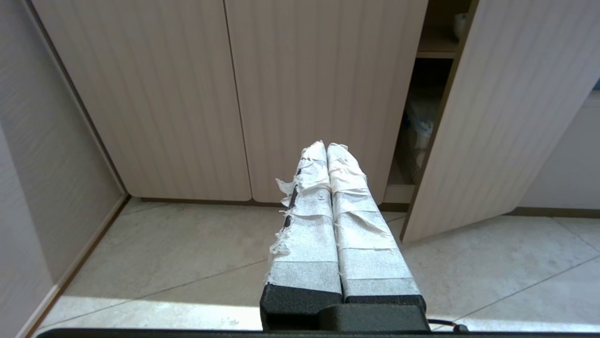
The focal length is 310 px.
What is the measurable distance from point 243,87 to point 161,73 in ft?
0.663

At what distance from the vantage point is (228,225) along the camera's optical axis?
1.004 m

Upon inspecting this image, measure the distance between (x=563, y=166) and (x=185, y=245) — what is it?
1.147 meters

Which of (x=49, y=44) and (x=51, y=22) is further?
(x=49, y=44)

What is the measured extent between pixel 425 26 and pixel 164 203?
3.498 feet

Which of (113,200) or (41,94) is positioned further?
(113,200)

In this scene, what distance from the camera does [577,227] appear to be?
3.203 ft

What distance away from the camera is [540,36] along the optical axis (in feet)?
2.128

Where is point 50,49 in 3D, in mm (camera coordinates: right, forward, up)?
(-621, 756, 309)

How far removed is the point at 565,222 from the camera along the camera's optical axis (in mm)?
995

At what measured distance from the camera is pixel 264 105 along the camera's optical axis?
2.585ft

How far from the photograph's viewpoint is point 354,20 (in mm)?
647

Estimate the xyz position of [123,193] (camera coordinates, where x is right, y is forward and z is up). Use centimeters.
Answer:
(-62.0, 106.8, -7.0)

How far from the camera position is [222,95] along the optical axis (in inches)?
30.53

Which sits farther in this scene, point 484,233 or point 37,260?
point 484,233

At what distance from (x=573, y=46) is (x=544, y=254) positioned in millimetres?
587

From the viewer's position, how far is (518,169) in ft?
2.873

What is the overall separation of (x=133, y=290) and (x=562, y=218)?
1.356 metres

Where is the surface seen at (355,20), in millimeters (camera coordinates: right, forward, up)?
(118, 646, 326)

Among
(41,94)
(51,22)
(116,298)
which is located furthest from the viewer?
(116,298)

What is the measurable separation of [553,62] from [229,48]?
0.735 meters

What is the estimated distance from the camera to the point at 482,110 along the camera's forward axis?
2.515ft

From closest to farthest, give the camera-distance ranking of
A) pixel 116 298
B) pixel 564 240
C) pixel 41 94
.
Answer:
pixel 41 94 < pixel 116 298 < pixel 564 240
